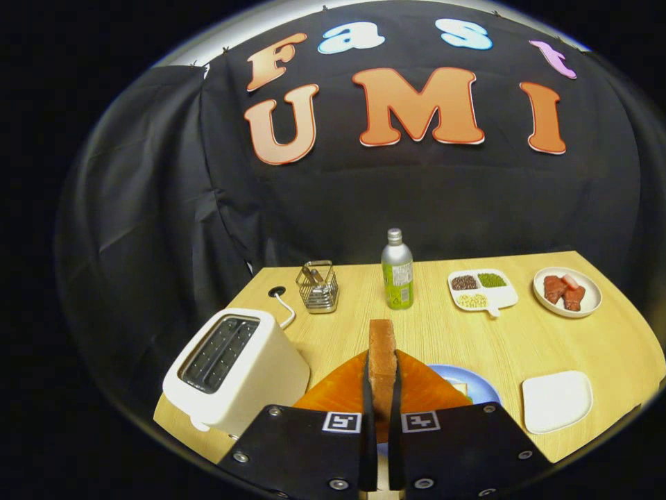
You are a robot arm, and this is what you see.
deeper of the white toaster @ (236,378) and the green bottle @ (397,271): the green bottle
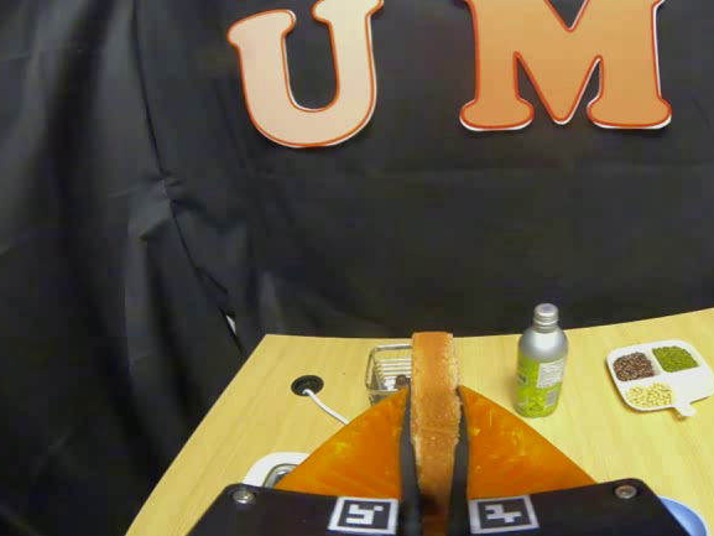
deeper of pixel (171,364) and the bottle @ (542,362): pixel (171,364)
